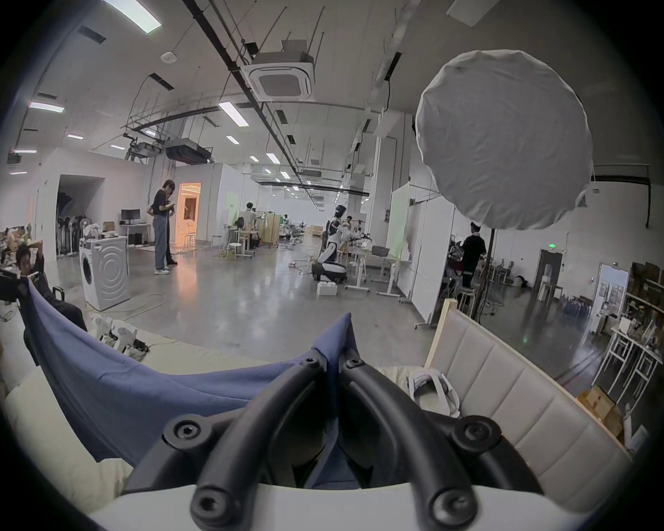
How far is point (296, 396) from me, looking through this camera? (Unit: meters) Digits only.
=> 0.066
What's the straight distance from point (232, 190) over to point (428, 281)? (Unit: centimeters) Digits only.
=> 693.1
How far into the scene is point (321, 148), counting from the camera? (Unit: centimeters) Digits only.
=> 655.9
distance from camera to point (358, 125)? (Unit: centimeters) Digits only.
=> 535.7
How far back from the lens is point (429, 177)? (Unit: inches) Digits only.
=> 230.3
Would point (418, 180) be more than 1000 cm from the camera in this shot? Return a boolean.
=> false
